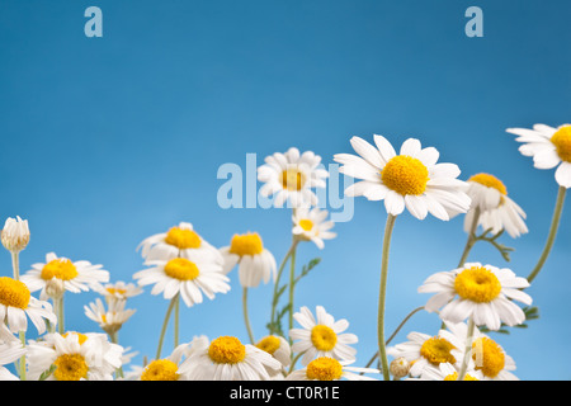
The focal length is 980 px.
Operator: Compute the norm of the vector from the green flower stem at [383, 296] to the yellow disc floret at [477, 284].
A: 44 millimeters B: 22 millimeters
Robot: B
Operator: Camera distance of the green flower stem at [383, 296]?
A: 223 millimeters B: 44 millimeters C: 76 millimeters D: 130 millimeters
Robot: A
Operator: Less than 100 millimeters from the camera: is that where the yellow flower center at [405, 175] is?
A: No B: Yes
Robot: A
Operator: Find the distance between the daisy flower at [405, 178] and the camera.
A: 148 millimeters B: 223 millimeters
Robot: B
